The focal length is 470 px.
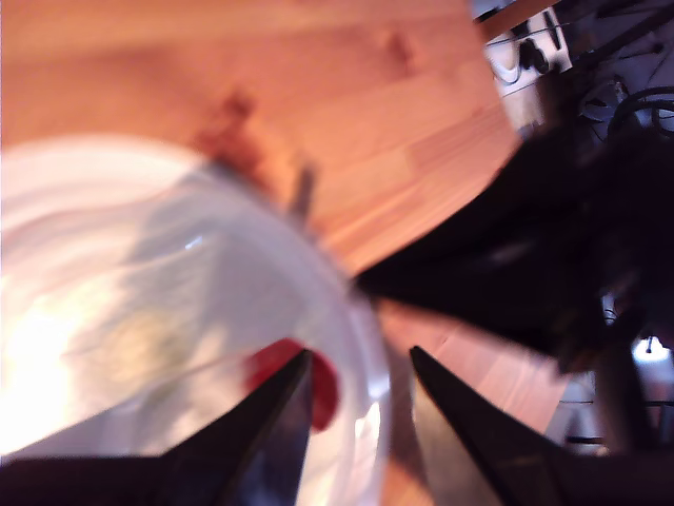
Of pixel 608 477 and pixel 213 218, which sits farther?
pixel 213 218

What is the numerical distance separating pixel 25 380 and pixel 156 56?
157 millimetres

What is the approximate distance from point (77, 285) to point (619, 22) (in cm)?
312.2

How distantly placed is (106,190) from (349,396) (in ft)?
0.54

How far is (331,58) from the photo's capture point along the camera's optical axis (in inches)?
12.76

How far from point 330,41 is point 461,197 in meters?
0.17

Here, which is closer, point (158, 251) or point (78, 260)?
point (78, 260)

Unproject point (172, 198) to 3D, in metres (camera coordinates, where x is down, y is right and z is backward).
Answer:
(-0.028, -0.079, -0.213)

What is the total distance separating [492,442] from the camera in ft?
0.27

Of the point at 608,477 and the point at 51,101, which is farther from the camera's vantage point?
the point at 51,101

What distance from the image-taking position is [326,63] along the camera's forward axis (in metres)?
0.32

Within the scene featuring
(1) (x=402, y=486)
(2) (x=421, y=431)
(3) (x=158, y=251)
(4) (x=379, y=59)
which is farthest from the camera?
(4) (x=379, y=59)

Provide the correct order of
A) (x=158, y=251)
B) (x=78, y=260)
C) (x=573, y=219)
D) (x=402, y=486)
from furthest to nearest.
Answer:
(x=402, y=486), (x=158, y=251), (x=78, y=260), (x=573, y=219)

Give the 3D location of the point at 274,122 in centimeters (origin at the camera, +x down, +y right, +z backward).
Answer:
(-8.2, -4.3, -27.9)

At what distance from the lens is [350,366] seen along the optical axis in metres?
0.28

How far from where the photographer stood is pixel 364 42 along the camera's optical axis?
35.4 centimetres

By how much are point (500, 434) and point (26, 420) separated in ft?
0.53

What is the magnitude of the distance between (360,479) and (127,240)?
0.18 m

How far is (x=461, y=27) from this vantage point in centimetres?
47.0

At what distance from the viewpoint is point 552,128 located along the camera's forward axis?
0.594 ft

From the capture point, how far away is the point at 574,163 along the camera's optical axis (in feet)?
0.55

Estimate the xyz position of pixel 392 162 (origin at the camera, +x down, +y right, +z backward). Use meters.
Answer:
(-0.074, 0.032, -0.351)

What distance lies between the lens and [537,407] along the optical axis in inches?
16.84
